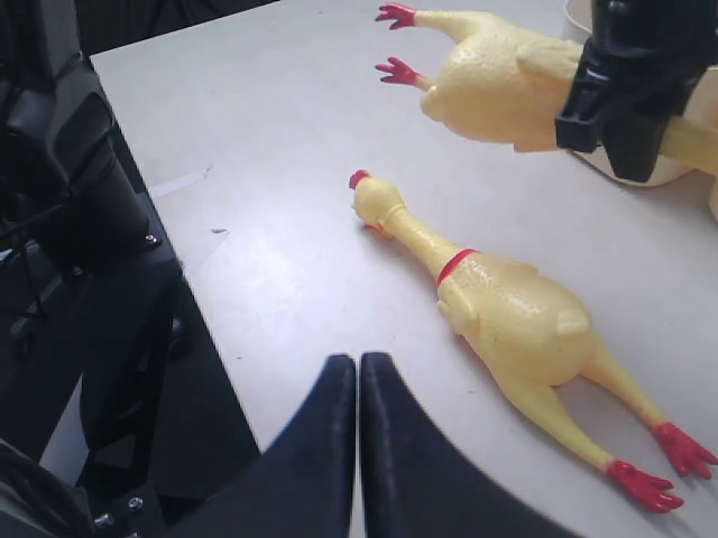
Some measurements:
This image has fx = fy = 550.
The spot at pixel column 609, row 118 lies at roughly 308 mm from the camera.
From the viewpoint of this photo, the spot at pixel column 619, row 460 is 380 mm away.
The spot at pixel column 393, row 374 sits 102 mm from the camera.
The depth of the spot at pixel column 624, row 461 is 380 mm.
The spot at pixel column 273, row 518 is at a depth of 61 mm.
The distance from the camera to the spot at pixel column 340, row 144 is 666 mm.
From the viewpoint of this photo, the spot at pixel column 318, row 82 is 764 mm away.
